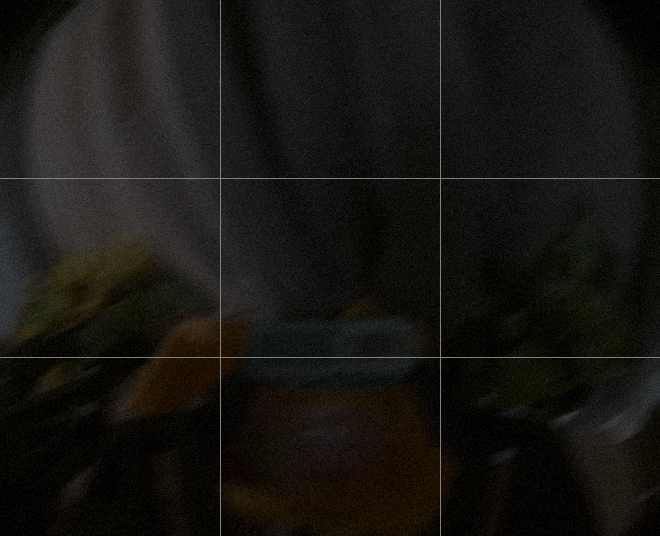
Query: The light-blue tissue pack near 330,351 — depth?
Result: Around 0.096 m
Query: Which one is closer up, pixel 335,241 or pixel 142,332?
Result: Pixel 142,332
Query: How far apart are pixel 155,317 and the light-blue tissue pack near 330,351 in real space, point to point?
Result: Around 0.127 m
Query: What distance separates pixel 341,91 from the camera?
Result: Around 0.190 m
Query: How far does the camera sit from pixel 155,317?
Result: Around 0.140 m
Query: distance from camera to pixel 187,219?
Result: Around 0.298 m
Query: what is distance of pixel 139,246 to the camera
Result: Around 0.285 m
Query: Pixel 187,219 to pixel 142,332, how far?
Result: Around 0.226 m
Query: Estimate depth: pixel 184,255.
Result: Around 0.303 m
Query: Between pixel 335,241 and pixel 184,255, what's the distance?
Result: Around 0.208 m
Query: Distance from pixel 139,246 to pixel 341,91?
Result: Around 0.327 m
